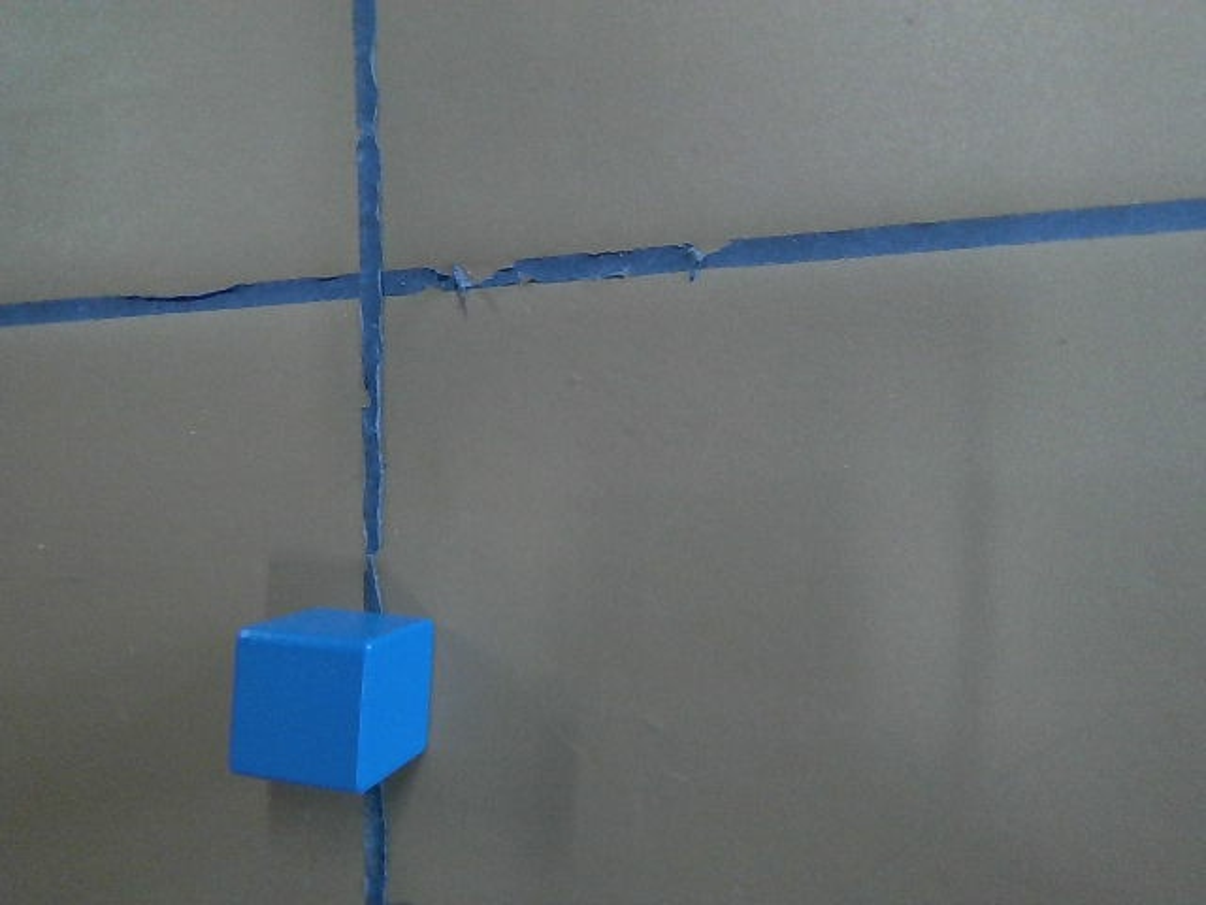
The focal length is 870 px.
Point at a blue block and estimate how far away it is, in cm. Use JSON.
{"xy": [332, 683], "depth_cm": 28.2}
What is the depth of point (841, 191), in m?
0.30
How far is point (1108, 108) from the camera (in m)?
0.28
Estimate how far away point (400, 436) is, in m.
0.34
